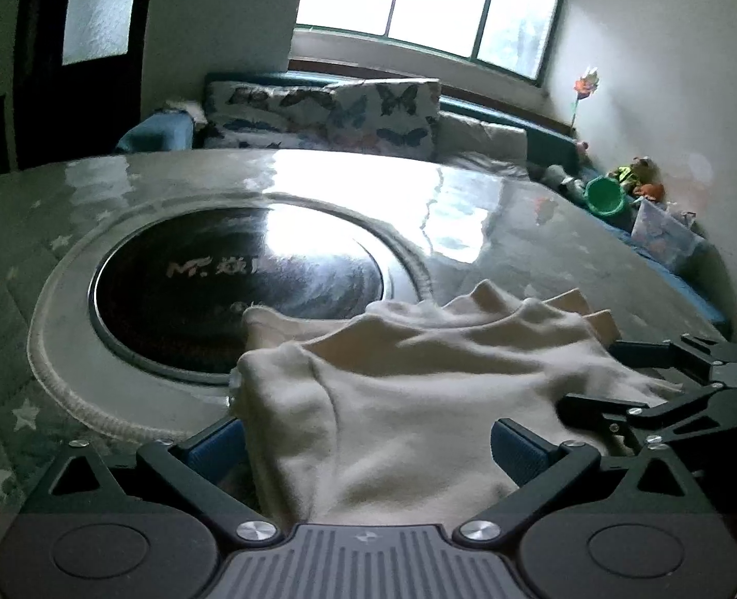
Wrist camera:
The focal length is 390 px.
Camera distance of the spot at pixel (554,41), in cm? 248.5 centimeters
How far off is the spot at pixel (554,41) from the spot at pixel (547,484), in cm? 367.5 centimeters
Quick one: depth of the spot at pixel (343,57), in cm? 228.2 centimeters
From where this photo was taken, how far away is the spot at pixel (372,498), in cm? 13.4 centimeters
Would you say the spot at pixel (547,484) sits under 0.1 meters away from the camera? yes
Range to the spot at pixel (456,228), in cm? 43.0 centimeters
